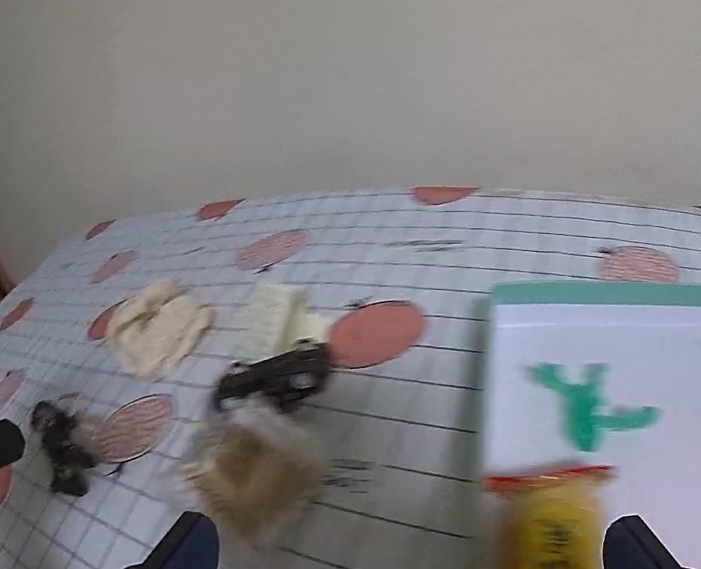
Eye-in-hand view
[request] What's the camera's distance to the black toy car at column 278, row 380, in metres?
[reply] ~0.249m
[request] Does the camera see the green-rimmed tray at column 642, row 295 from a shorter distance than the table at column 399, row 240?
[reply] yep
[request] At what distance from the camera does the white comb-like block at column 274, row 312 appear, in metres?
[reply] ~0.281m
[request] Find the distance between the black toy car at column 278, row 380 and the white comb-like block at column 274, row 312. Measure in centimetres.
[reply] ~4.8cm
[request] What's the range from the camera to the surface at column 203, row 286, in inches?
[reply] ~17.1in
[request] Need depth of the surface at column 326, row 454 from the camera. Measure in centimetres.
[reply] ~24.2cm
